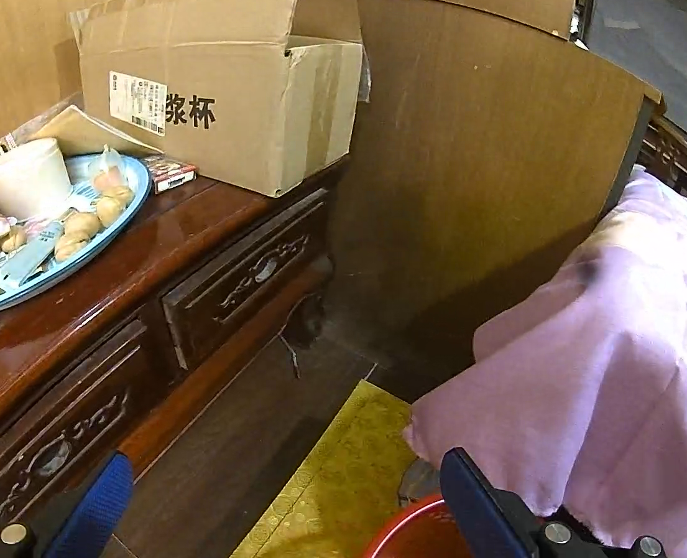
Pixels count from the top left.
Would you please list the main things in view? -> Box, tray, cabinet, mat, cloth, red container
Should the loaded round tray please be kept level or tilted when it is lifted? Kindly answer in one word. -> Level
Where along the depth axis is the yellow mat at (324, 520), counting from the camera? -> The camera is 40.2 centimetres from the yellow mat at (324, 520).
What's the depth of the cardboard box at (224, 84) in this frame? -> Close to 36.9 centimetres.
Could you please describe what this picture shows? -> A gripper is held over a room with a carved dark wooden cabinet holding a cardboard box and a blue tray of small items, next to a yellow mat, a red container and a draped light purple cloth.
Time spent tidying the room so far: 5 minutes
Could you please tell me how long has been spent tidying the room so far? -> So far, 5 minutes have been spent tidying the room.
